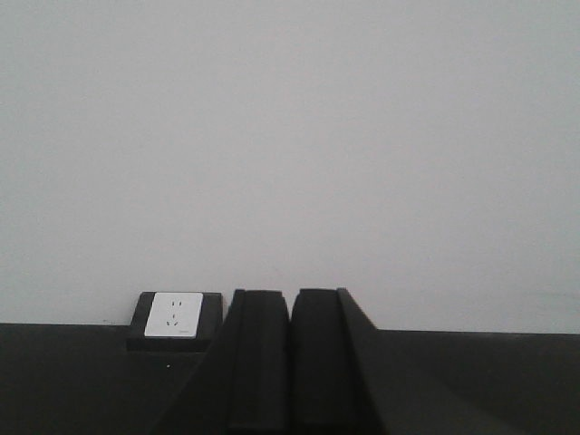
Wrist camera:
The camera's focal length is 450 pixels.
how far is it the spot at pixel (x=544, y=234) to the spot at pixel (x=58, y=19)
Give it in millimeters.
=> I get 880mm.
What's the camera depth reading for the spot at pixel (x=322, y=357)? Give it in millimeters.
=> 93mm from the camera.
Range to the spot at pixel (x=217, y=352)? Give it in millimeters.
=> The depth is 93mm.
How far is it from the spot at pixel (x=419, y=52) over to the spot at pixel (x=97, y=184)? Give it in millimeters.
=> roughly 580mm
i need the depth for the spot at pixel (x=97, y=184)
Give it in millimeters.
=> Roughly 769mm.
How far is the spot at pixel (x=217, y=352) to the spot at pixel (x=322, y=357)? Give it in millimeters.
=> Approximately 22mm.
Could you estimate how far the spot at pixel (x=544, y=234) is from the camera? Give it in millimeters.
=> Estimated at 781mm.
